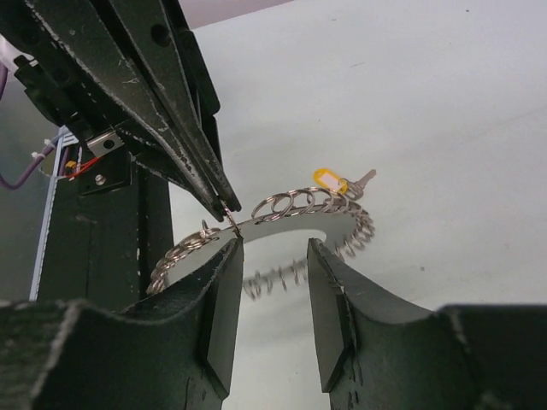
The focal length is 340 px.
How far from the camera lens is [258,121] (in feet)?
1.566

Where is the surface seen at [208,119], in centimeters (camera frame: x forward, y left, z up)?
(20.2, 4.1, 5.3)

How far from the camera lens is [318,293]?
0.112 m

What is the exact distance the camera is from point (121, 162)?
457mm

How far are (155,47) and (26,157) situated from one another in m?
0.496

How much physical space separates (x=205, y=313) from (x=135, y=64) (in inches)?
4.61

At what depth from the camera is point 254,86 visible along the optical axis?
52.1cm

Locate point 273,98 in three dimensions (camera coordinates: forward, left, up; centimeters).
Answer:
(49.9, 0.5, 16.2)

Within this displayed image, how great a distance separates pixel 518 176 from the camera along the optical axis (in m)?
0.370

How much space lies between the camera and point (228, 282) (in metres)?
0.107

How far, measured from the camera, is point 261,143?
1.488 ft

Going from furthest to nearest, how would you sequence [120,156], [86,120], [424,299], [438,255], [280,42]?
[280,42], [120,156], [86,120], [438,255], [424,299]

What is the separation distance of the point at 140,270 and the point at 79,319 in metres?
0.368

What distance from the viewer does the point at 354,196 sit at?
1.262 ft

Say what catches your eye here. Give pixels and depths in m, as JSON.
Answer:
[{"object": "tiny yellow key", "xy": [329, 182], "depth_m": 0.397}]

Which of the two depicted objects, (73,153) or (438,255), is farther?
(73,153)

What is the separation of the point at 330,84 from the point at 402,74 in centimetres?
10.6

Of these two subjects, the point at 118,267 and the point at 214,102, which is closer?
the point at 214,102
